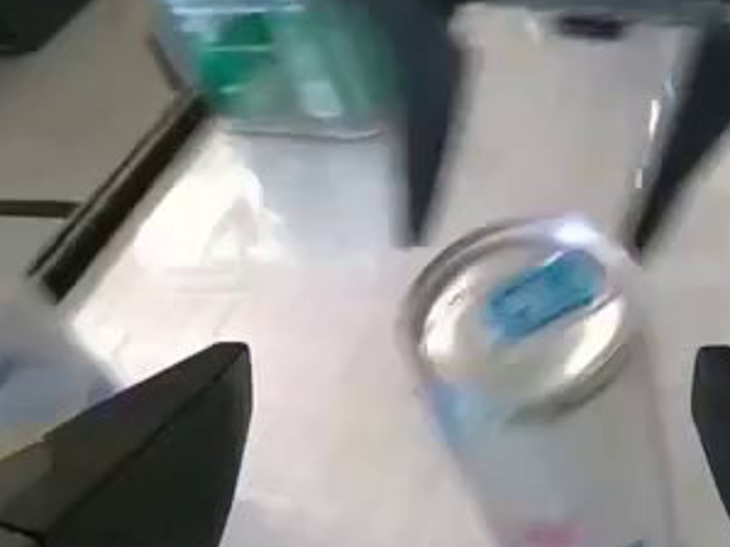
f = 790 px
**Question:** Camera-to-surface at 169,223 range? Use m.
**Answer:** 0.485 m.

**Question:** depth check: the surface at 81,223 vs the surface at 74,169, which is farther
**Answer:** The surface at 74,169.

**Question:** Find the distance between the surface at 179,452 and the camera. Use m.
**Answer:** 0.083 m.

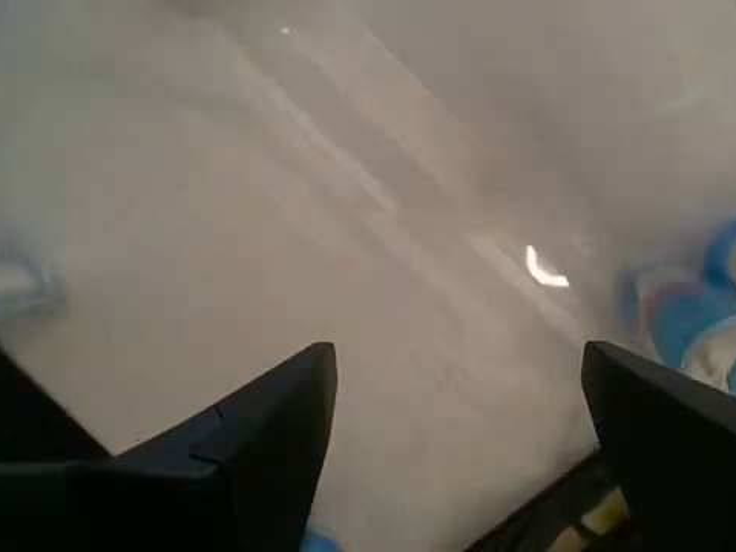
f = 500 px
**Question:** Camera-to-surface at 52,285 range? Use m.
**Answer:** 0.435 m.

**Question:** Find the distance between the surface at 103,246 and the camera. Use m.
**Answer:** 0.414 m.

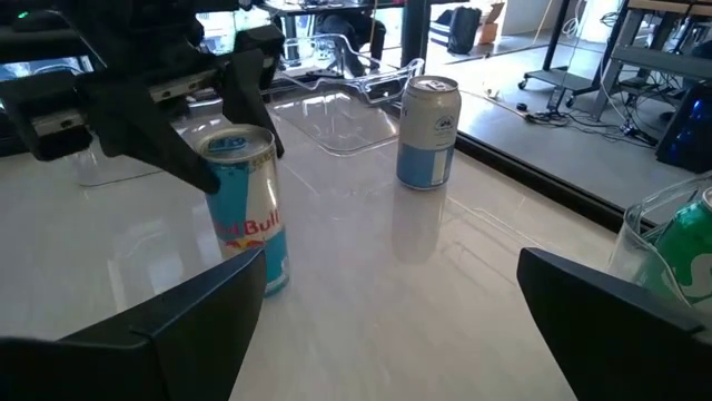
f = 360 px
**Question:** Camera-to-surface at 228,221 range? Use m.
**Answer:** 0.248 m.

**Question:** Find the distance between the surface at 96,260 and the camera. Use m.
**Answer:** 0.345 m.

